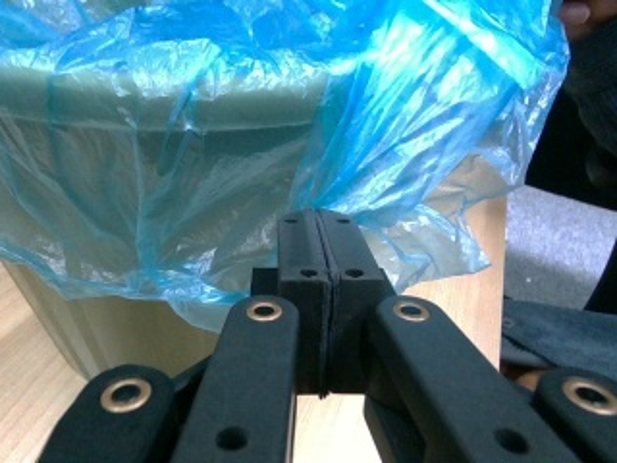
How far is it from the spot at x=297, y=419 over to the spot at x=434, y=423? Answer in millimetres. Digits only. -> 203
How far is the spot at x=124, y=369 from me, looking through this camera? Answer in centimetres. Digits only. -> 5.9
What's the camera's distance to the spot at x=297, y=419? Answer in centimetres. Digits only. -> 23.8
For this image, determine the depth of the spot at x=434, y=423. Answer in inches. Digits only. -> 2.1
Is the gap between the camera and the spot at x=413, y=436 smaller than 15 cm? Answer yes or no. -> yes
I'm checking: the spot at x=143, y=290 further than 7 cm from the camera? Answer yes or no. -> yes
